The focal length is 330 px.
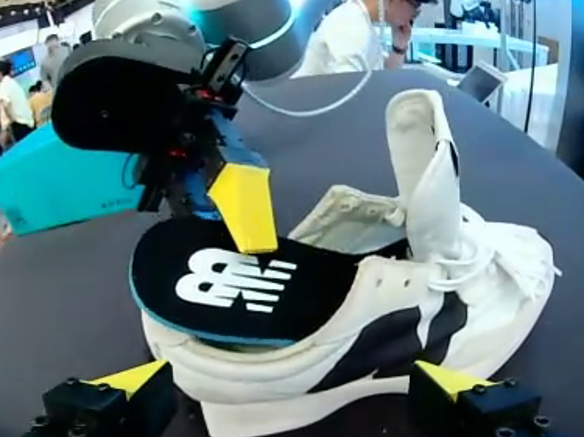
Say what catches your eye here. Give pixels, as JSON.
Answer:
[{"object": "tongue", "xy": [424, 164]}]

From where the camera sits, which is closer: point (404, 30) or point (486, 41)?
point (404, 30)

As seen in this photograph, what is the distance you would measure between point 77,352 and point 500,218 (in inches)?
17.86

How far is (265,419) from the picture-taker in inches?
6.70

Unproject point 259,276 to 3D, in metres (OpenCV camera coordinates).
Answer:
(-0.015, 0.027, 0.153)

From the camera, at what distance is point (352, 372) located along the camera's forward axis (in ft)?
0.489

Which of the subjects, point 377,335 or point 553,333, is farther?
point 553,333

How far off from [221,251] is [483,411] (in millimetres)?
129

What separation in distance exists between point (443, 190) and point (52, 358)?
347 mm

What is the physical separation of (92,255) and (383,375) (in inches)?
14.35

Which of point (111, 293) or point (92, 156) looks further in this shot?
point (92, 156)

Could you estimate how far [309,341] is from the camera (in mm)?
137

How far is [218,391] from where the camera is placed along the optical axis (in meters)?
0.146

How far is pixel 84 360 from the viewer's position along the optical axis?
0.769 ft

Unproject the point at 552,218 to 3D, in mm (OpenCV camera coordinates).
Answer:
(301, -6, 296)

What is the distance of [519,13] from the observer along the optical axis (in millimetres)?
2153

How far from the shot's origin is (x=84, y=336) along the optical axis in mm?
257

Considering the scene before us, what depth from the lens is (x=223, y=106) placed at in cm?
18.2
